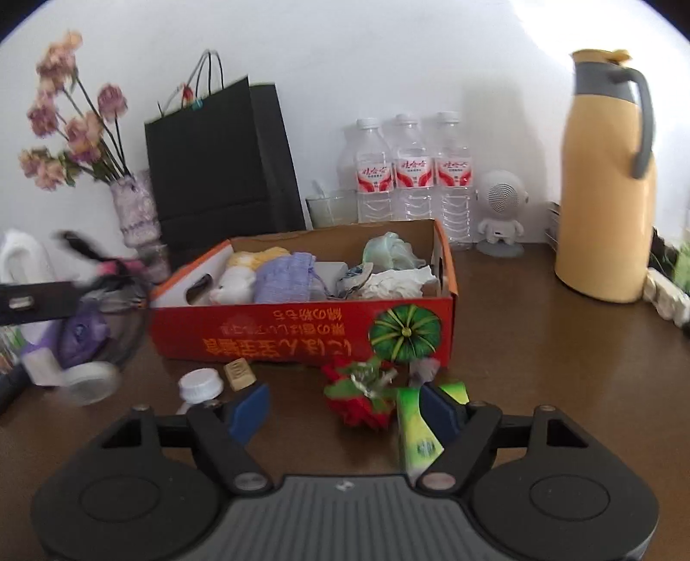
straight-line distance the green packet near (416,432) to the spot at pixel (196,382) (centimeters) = 19.3
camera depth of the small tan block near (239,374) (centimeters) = 27.8
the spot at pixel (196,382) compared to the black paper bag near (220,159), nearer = spot at pixel (196,382)
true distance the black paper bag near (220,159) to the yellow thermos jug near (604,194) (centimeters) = 53.4
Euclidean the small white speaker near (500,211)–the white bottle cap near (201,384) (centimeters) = 46.1
